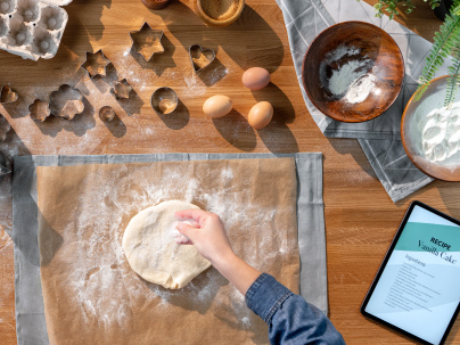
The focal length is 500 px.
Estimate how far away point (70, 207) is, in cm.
98.8
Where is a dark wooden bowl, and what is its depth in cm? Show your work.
Pixel: (379, 70)
Opposite edges: (306, 93), (399, 48)
Size in the image = √((399 - 306)² + (93 - 48)²) = 103 px
Real size ≈ 19.6 cm
Distance = focal length × real size / size in the image = 500 × 19.6 / 103 = 95.1 cm
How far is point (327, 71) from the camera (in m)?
0.97
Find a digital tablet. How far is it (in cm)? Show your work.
Pixel: (426, 274)
Opposite edges: (399, 330), (453, 219)
Size in the image = √((453 - 399)² + (330 - 219)²) = 123 px
Real size ≈ 24.8 cm
Distance = focal length × real size / size in the image = 500 × 24.8 / 123 = 100.8 cm
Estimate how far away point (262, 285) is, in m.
0.85
